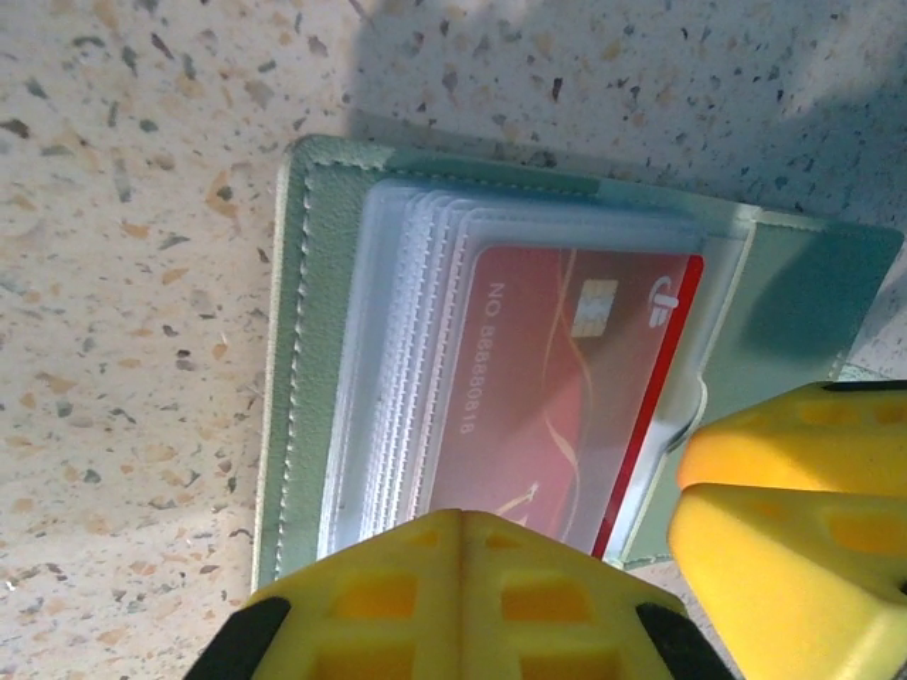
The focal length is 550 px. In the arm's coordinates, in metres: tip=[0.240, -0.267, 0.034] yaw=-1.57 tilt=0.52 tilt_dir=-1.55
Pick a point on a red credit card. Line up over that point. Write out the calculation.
Red credit card: pixel (567, 384)
Spot straight below the gripper: (438, 511)
Offset right in the picture ≈ 0.026 m
Offset up in the picture ≈ 0.019 m
Picture right, in the arm's axes = (cos(yaw), sin(yaw)) = (cos(-1.57), sin(-1.57)) = (0.001, -1.000)
Picture up, in the arm's axes = (-sin(yaw), cos(yaw)) = (1.000, 0.001)
Move = offset right × picture right + offset up × picture up = 0.026 × (0.001, -1.000) + 0.019 × (1.000, 0.001) = (0.019, -0.026) m
Goal = tip + move = (0.240, -0.267) + (0.019, -0.026) = (0.259, -0.293) m
Distance to move = √(0.019² + (-0.026)²) = 0.032 m
Lined up before moving (within 0.02 m)? 0.032 ≥ 0.02, so no
